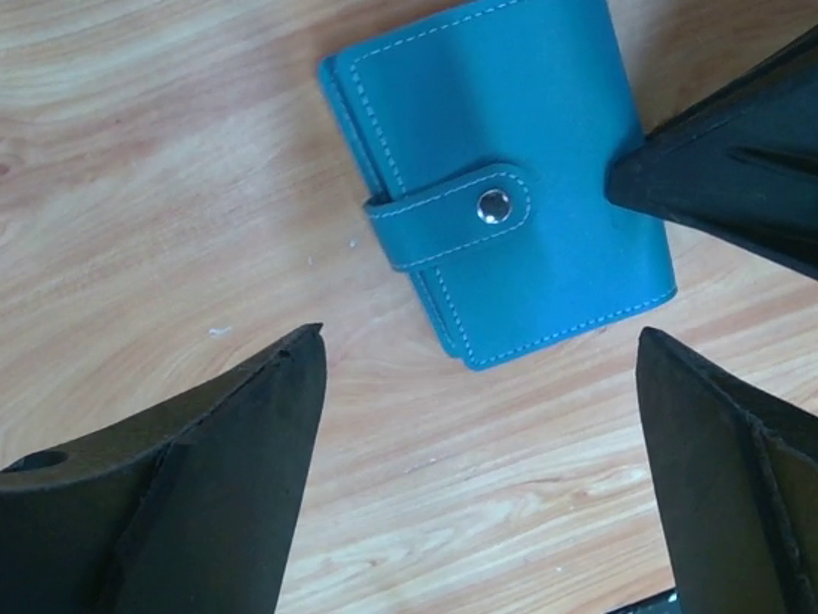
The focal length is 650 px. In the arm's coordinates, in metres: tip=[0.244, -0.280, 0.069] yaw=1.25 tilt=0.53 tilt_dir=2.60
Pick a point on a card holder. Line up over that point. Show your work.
Card holder: pixel (484, 108)
Going straight down, the gripper lands at: (461, 269)
Gap right in the picture ≈ 0.006 m
Gap up in the picture ≈ 0.046 m
Picture right, in the arm's axes = (cos(yaw), sin(yaw)) = (cos(1.25), sin(1.25)) = (0.315, 0.949)
Picture up, in the arm's axes = (-sin(yaw), cos(yaw)) = (-0.949, 0.315)
Move = gap right × picture right + gap up × picture up = 0.006 × (0.315, 0.949) + 0.046 × (-0.949, 0.315) = (-0.042, 0.020) m
Target = tip + move = (0.244, -0.280) + (-0.042, 0.020) = (0.202, -0.260) m
Length of the move = √((-0.042)² + 0.020²) = 0.047 m
Lined up already (within 0.02 m)? 0.047 ≥ 0.02, so no
